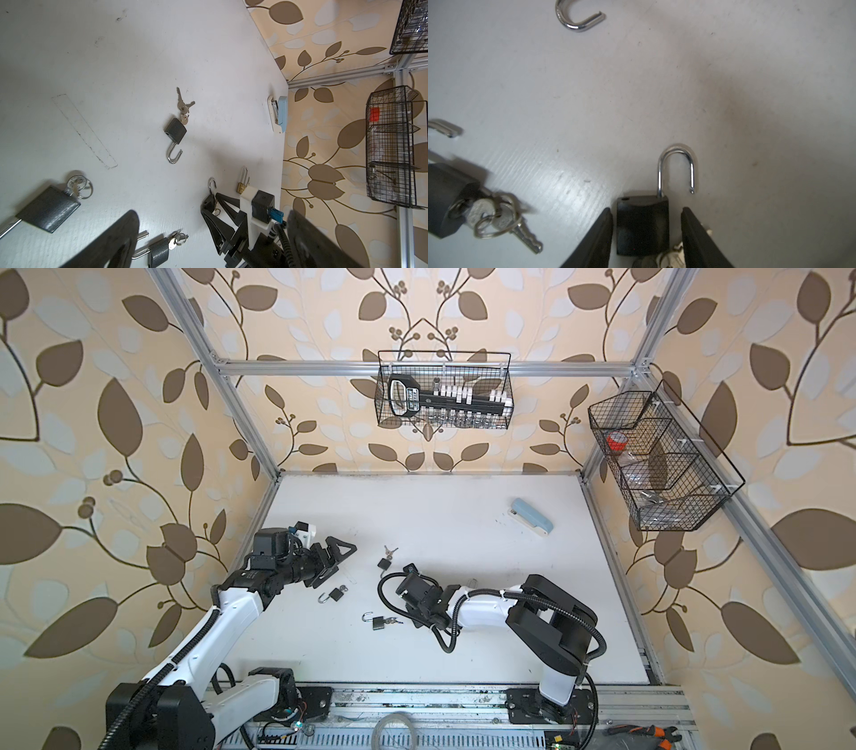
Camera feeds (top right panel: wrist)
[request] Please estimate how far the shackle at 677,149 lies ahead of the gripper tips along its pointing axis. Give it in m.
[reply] 0.024
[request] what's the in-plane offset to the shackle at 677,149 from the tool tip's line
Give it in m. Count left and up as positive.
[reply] [-0.022, 0.031]
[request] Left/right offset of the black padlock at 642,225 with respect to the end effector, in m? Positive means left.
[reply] 0.002
